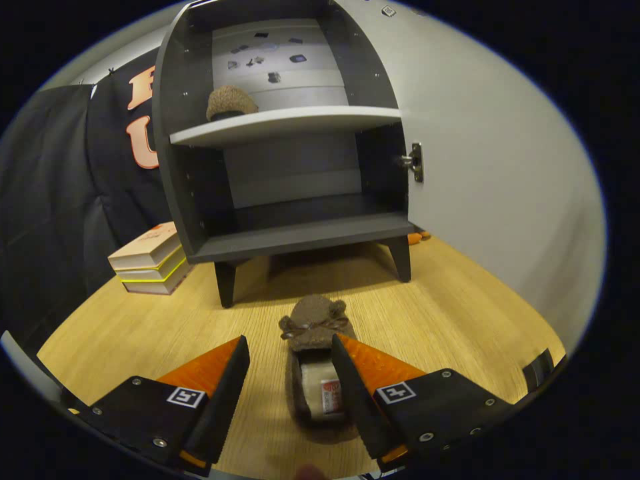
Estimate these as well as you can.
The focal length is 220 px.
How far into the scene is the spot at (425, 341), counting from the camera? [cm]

Approximately 22.0 centimeters.

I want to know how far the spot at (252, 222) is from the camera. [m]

Maybe 0.398 meters.

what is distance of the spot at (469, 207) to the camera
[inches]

Somewhere near 7.1 inches.

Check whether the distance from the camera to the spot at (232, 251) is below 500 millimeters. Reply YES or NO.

YES

